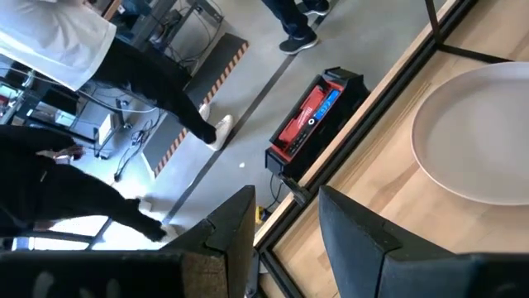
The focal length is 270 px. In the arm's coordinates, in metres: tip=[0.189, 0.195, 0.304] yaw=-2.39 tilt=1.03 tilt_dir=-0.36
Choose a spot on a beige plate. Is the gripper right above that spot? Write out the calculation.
Beige plate: pixel (471, 123)
Going straight down, the gripper lands at: (428, 271)
Offset right in the picture ≈ 0.102 m
Offset up in the picture ≈ 0.175 m
Picture right, in the arm's axes = (cos(yaw), sin(yaw)) = (cos(-2.39), sin(-2.39)) = (-0.731, -0.683)
Picture up, in the arm's axes = (-sin(yaw), cos(yaw)) = (0.683, -0.731)
Move = offset right × picture right + offset up × picture up = 0.102 × (-0.731, -0.683) + 0.175 × (0.683, -0.731) = (0.045, -0.198) m
New position = tip + move = (0.189, 0.195) + (0.045, -0.198) = (0.234, -0.003) m
Distance to move = √(0.045² + (-0.198)²) = 0.203 m
Lined up (within 0.02 m)? 0.203 ≥ 0.02, so no
